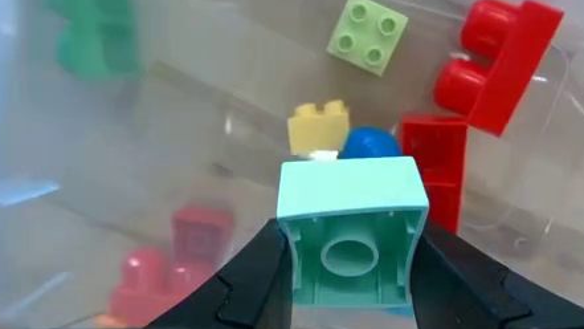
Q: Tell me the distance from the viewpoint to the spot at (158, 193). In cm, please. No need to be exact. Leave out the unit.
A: 29
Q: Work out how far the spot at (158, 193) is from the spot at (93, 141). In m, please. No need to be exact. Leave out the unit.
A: 0.05
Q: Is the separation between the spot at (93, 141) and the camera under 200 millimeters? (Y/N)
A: N
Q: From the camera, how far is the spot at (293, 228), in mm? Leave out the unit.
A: 96
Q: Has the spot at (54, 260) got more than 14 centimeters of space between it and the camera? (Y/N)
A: Y
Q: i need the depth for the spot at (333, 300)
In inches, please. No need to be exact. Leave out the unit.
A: 4
